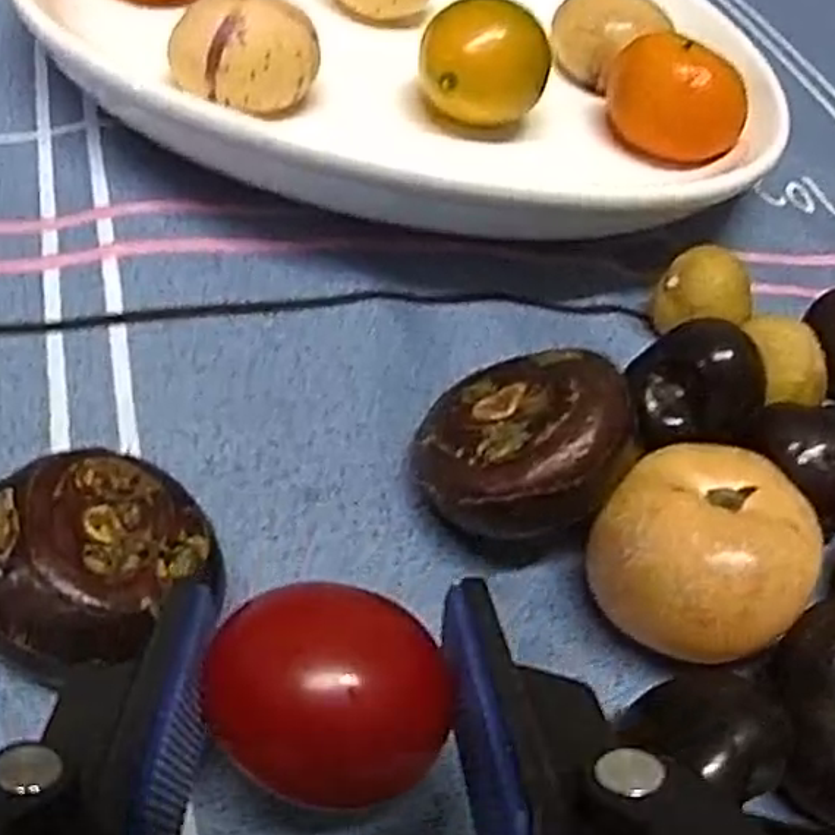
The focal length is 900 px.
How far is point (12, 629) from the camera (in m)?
0.12
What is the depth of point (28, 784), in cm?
7.3
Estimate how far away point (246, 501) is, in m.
0.17
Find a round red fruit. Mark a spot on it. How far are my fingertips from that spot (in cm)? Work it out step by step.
Where the fingertips would meet: pixel (321, 604), depth ≈ 13.1 cm
Round red fruit: pixel (327, 687), depth ≈ 10.1 cm
Forward = object depth − fingertip depth = 10.1 − 13.1 = -3.0 cm
Right of the fingertips ≈ 0.1 cm
Down from the fingertips ≈ 0.3 cm
Straight-line distance = √(forward² + right² + down²) = √((-3.0)² + 0.1² + 0.3²) = 3.0 cm
